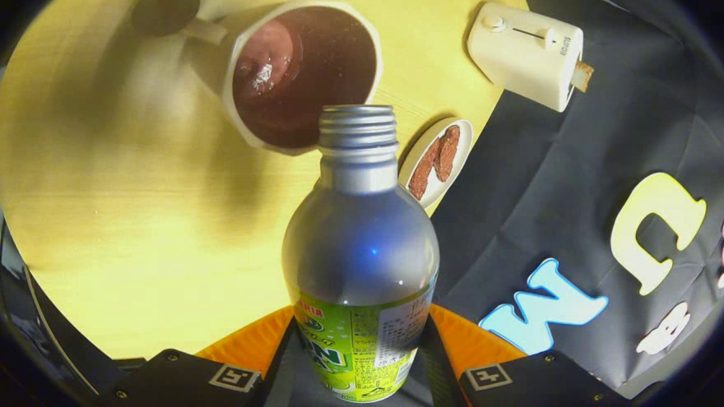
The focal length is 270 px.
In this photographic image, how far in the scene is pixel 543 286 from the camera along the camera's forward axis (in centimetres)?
59.0

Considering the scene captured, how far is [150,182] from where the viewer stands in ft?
0.58

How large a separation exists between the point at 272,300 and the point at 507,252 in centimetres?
60.1

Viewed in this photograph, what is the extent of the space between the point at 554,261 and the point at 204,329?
0.80 m

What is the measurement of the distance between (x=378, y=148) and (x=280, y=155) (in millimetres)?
197

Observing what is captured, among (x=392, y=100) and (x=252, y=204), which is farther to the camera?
(x=392, y=100)

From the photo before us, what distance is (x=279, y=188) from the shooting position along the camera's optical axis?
282mm

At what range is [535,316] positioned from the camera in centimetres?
59.7

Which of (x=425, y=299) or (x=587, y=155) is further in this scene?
(x=587, y=155)

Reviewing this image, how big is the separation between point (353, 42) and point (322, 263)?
0.13 m

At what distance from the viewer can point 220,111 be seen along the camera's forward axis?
0.19 meters

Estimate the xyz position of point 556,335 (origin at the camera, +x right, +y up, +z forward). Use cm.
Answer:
(57.9, -45.3, 54.9)

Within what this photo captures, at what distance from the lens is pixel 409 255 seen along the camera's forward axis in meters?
0.09

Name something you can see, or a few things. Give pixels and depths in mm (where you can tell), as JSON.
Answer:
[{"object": "white ceramic cup", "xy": [297, 76], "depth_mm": 175}, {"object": "dark round disc", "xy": [165, 8]}, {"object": "pale yellow wooden counter", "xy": [100, 223]}]

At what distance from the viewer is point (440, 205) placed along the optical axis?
760mm

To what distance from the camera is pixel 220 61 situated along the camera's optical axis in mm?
87

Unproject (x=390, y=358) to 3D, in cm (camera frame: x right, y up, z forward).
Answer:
(1.3, -8.3, 10.7)

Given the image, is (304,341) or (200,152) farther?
(200,152)
